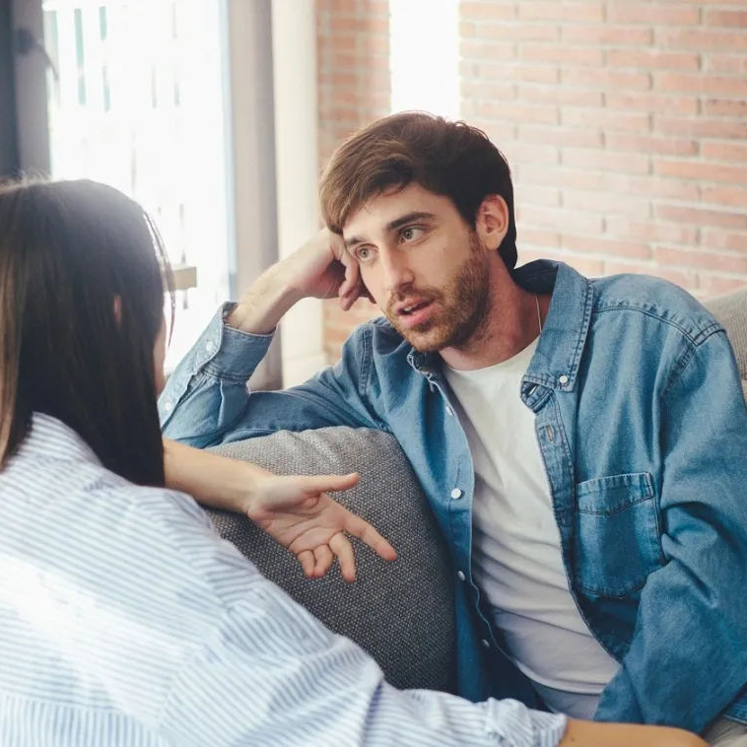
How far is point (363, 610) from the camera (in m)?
1.74
